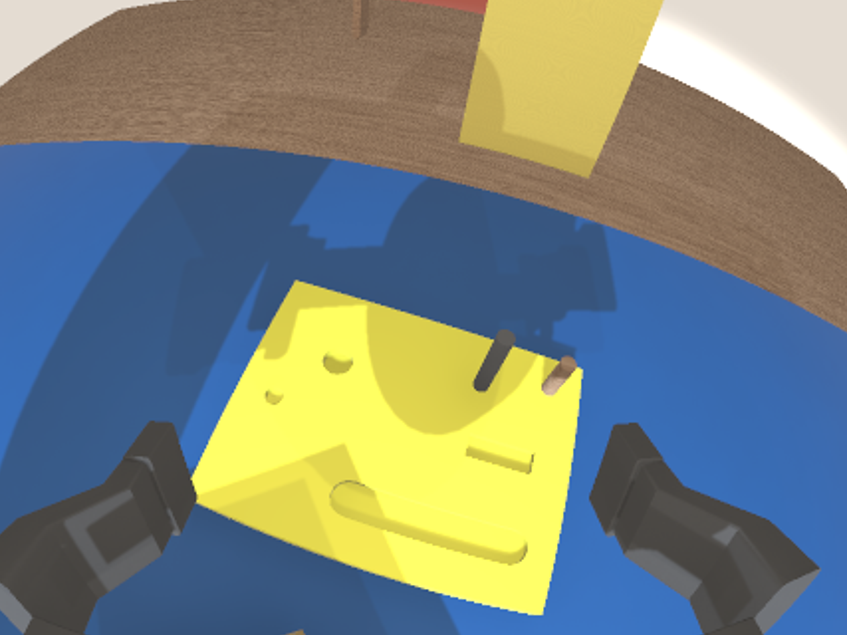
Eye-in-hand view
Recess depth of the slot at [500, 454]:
0.3 cm
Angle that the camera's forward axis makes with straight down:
36 deg
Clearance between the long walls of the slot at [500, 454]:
1.0 cm
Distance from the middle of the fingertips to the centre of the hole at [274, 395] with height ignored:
6.1 cm
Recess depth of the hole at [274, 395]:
0.3 cm
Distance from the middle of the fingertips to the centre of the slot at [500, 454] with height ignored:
5.0 cm
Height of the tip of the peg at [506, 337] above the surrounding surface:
3.6 cm
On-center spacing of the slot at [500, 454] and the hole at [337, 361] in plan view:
7.5 cm
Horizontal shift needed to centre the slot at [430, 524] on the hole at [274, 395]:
7.8 cm
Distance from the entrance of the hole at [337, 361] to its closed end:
0.5 cm
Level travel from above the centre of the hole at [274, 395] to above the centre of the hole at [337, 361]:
3.0 cm
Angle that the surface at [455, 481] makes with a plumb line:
90 deg
